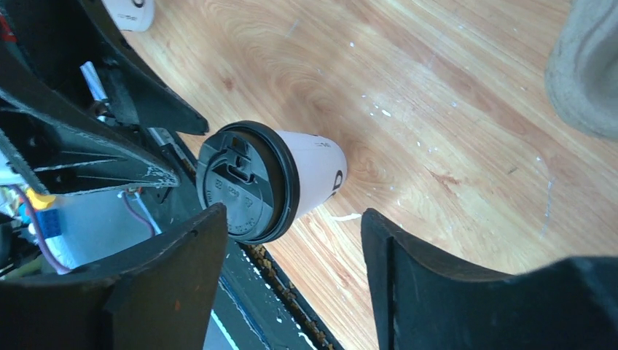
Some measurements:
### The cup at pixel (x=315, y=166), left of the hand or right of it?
right

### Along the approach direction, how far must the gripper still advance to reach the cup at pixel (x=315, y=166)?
approx. 0.070 m

